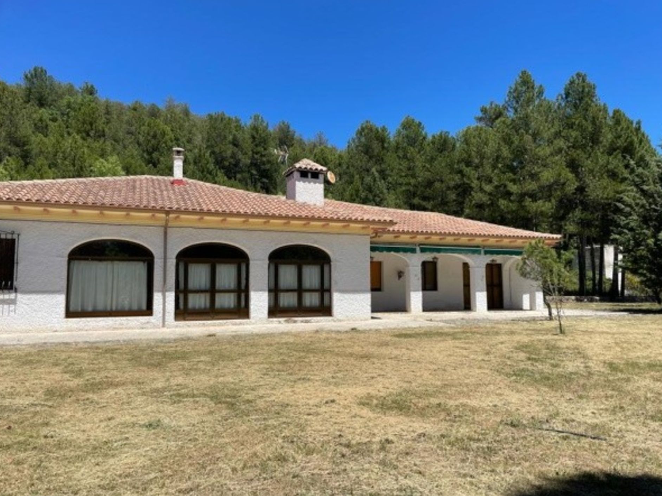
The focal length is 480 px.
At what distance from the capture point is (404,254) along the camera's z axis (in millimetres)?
19653

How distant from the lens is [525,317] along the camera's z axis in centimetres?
1823

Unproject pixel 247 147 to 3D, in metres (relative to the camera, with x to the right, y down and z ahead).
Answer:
(-7.37, -8.93, 42.58)

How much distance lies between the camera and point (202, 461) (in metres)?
4.08

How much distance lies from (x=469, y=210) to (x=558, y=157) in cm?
670

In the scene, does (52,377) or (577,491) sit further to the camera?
(52,377)

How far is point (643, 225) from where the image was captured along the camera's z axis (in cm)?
2244

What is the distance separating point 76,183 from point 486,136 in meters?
28.4

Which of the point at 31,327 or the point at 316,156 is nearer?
the point at 31,327

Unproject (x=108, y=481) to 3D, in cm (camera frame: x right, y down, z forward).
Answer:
(-171, 179, 370)

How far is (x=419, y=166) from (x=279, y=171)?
13056mm

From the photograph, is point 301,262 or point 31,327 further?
point 301,262

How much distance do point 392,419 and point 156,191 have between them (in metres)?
13.6

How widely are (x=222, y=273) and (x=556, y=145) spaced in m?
26.2

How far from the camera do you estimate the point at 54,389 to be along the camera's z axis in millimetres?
6621

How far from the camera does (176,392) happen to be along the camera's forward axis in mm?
6501

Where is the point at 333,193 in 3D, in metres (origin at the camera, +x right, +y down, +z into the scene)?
(0.21, -4.35, 38.36)

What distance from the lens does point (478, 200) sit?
3382 cm

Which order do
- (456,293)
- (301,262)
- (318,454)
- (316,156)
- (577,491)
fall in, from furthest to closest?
(316,156) → (456,293) → (301,262) → (318,454) → (577,491)

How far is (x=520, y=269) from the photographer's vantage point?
16.0 m

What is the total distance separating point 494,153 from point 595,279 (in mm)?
13028

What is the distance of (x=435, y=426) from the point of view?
16.5ft

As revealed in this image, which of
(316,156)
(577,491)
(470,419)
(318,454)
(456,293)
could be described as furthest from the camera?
(316,156)
